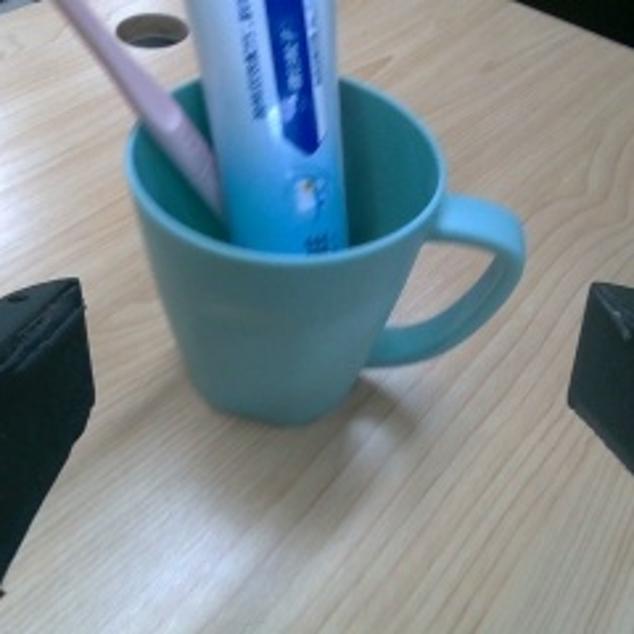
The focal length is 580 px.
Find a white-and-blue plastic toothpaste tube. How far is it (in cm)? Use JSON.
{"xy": [262, 38], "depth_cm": 14.7}
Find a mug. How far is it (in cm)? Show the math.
Location: (278, 315)
Edges: (159, 291), (494, 204)
Span in the image = √((494 − 159)² + (291 − 204)²) = 346 px
Physical span ≈ 10.0 cm
Depth = focal length × physical span ÷ span in the image = 580 × 10.0 ÷ 346 = 16.8 cm
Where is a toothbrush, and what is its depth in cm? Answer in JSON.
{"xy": [170, 125], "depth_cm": 15.6}
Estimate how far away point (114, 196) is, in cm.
28.9
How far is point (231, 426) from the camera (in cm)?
21.7
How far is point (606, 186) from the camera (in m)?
0.323
